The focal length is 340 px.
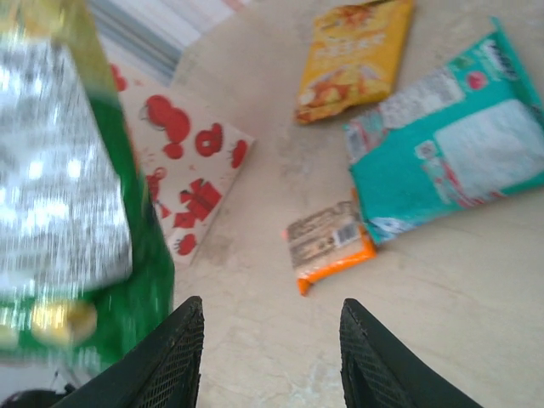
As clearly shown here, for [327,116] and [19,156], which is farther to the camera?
[327,116]

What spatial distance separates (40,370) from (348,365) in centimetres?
87.4

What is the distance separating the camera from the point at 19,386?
0.689 m

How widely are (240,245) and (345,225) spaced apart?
168 mm

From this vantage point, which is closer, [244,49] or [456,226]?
[456,226]

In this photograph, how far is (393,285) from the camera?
0.269 m

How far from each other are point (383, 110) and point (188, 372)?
0.276 meters

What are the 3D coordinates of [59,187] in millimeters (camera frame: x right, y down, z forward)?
(-52, -4, 81)

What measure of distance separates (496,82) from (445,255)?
13.0 cm

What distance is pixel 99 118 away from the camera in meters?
0.078

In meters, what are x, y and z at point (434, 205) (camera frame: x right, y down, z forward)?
(0.119, 0.002, 0.241)

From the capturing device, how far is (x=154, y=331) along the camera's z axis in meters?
0.073

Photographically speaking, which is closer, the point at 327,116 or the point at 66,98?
the point at 66,98

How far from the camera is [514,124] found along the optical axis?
22.1 centimetres

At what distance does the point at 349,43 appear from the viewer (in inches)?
15.12

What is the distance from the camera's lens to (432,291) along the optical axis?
0.811 feet

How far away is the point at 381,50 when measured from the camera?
350 mm

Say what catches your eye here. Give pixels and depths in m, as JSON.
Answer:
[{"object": "orange packet", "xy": [328, 246], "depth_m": 0.306}, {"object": "paper bag", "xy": [191, 166], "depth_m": 0.422}, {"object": "orange-yellow packet", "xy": [353, 59], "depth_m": 0.370}, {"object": "teal packet", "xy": [459, 157], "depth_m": 0.235}]
